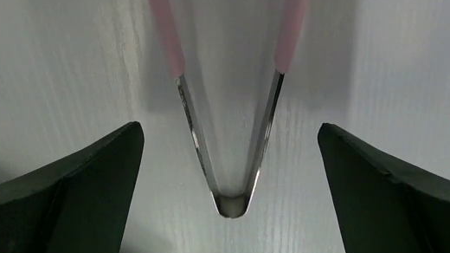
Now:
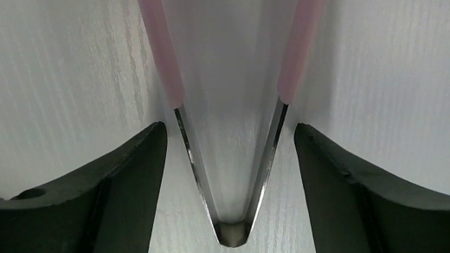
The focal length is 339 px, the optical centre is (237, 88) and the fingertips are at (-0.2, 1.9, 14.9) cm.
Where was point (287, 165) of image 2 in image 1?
[285, 141]
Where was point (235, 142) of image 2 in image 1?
[234, 116]
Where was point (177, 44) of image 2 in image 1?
[178, 17]
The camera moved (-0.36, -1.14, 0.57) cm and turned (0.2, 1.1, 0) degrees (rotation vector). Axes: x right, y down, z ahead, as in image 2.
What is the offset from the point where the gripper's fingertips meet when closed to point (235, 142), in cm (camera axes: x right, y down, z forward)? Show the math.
Same point in image 1: (234, 116)
Lens distortion: small
Corrected for the turn = (234, 116) rotated by (-0.2, -1.1, 0) degrees = (227, 117)
Parallax in y = 117 - 142 = -25 px
Pixels from centre = 117 - 88 = 29 px
Depth = (focal length · move down - pixels from centre · move ahead) / parallax = (339 · (-1.14) - 29 · 0.57) / (-25) = (-386.46 - 16.53) / (-25) = -402.99 / (-25) = 16.1 cm
Right of the camera = (x - centre x) · depth / focal length = (235 - 237) · 16.1 / 339 = -0.1 cm
Down from the camera = (y - centre y) · depth / focal length = (142 - 88) · 16.1 / 339 = 2.6 cm
Offset = (right, down, depth) - fingertips = (-0.1, 2.6, 16.1) - (-0.2, 1.9, 14.9) = (0.1, 0.7, 1.2) cm
Between the fingers? maybe
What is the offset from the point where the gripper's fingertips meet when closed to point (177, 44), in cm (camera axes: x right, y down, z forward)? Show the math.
Same point in image 1: (178, 17)
Lens distortion: small
Corrected for the turn = (178, 17) rotated by (-0.2, -1.1, 0) degrees = (171, 18)
Parallax in y = 18 - 44 = -26 px
Pixels from centre = 18 - 88 = -70 px
Depth = (focal length · move down - pixels from centre · move ahead) / parallax = (339 · (-1.14) - (-70) · 0.57) / (-26) = (-386.46 - (-39.9)) / (-26) = -346.56 / (-26) = 13.3 cm
Right of the camera = (x - centre x) · depth / focal length = (177 - 237) · 13.3 / 339 = -2.4 cm
Down from the camera = (y - centre y) · depth / focal length = (44 - 88) · 13.3 / 339 = -1.7 cm
Offset = (right, down, depth) - fingertips = (-2.4, -1.7, 13.3) - (-0.2, 1.9, 14.9) = (-2.2, -3.6, -1.6) cm
Between the fingers? no
